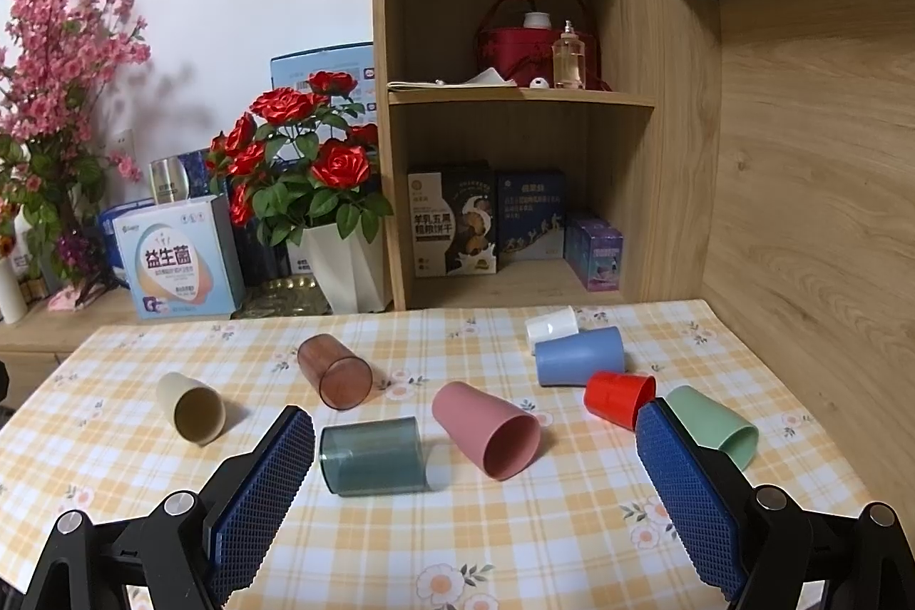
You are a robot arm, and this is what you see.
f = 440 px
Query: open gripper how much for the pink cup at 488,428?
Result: About 6.5 centimeters
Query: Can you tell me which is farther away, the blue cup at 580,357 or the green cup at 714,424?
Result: The blue cup
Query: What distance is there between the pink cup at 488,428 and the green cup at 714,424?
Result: About 21.9 centimeters
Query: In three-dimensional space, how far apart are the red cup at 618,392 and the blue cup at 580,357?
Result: About 7.5 centimeters
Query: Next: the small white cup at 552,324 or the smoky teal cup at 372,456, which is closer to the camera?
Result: The smoky teal cup
